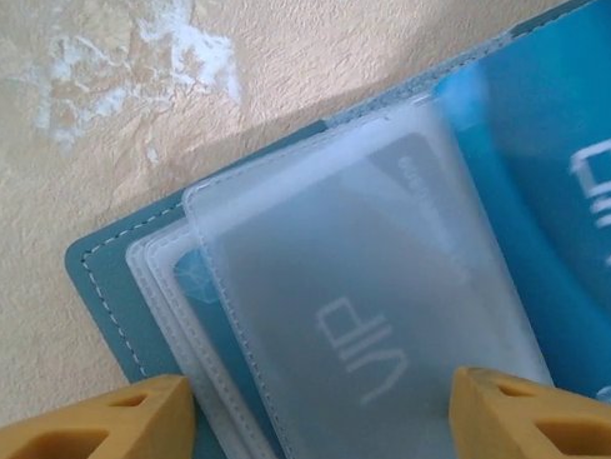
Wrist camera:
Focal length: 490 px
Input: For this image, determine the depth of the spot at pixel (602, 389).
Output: approximately 4 in
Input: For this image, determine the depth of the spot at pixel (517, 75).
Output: approximately 3 in
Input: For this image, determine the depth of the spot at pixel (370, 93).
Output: approximately 4 in
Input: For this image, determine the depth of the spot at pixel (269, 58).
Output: approximately 4 in
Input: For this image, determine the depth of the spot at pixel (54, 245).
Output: approximately 4 in
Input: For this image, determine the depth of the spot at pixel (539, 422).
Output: approximately 3 in
